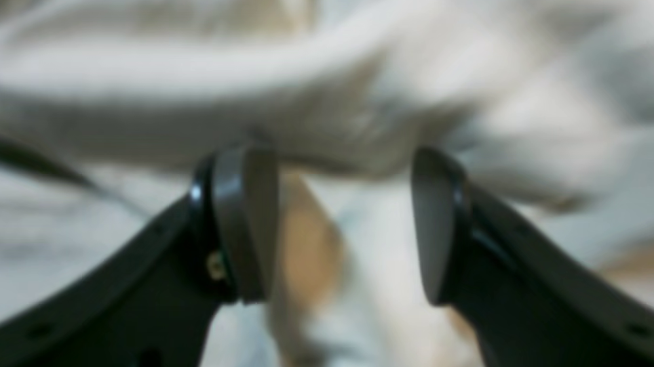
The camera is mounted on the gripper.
How much further from the camera does point <199, 41> appear to be than point <541, 247> (m)? Reply in plain English. In this image, point <199, 41> is behind point <541, 247> by roughly 0.054 m.
How far does point <541, 247> sit from point <165, 221> (m)? Reply in plain English. Point <165, 221> and point <541, 247> sit about 0.081 m from each other.
Find the depth of point <441, 273>. I need it in m. Reply in plain English. From where the picture was taken, point <441, 273> is about 0.088 m away.
dist point <582, 346> to point <136, 287> (m)? Reply in plain English. Going straight from point <582, 346> to point <136, 287> covers 0.074 m.
Are the camera and point <165, 221> separated by more than 0.12 m? No.
What is the distance between the camera and point <582, 346> (m)? Reply in plain English. The distance from the camera to point <582, 346> is 0.054 m.
Range to point <136, 287> (m)? Reply in plain English. Point <136, 287> lies at roughly 0.066 m from the camera.
